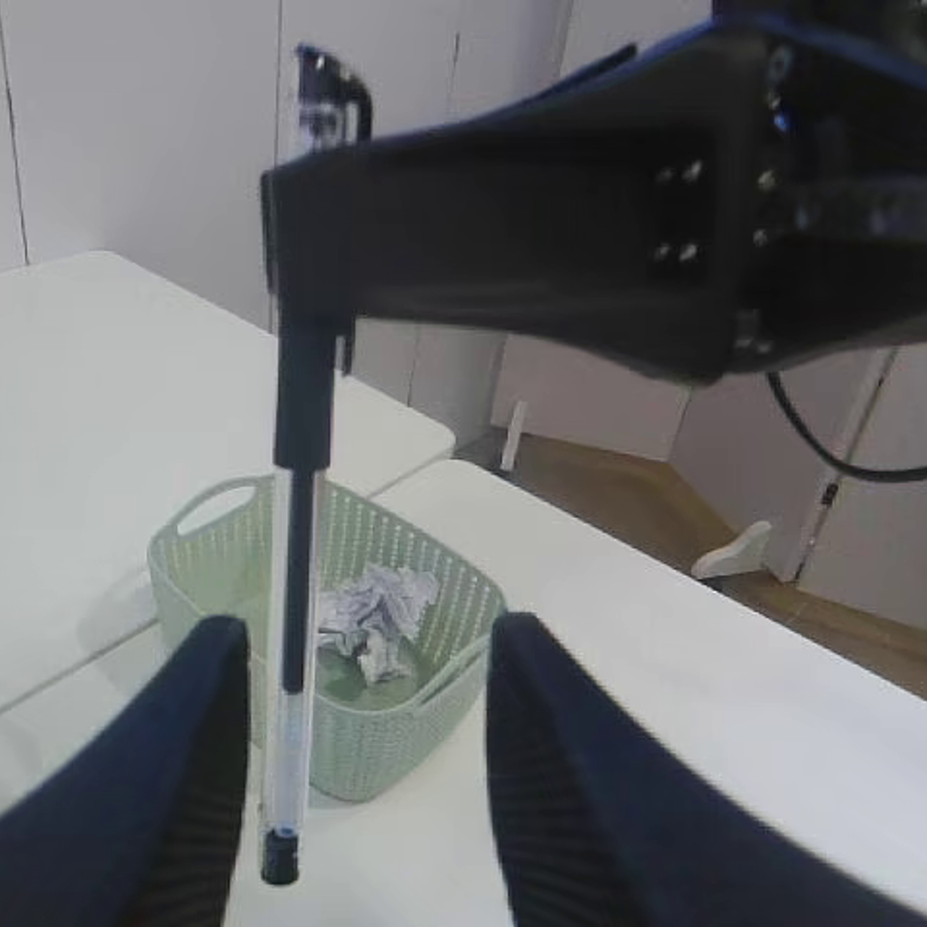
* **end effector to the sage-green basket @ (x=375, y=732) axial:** 31.7 cm
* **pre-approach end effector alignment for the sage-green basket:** Right by 0.8 cm, then down by 26.0 cm
